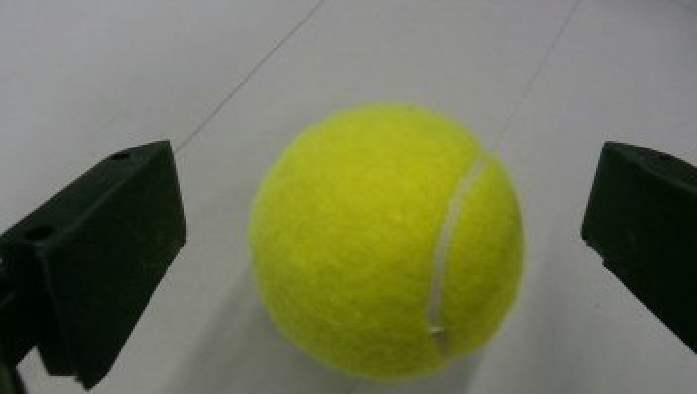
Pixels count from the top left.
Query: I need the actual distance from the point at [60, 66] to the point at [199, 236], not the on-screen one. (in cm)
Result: Straight line: 8.5 cm.
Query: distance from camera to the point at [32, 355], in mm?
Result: Close to 121 mm.
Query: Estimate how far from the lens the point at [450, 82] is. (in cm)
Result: About 17.1 cm.
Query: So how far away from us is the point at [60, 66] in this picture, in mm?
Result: Depth: 157 mm.
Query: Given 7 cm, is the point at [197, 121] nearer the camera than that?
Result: no
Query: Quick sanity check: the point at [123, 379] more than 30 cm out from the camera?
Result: no
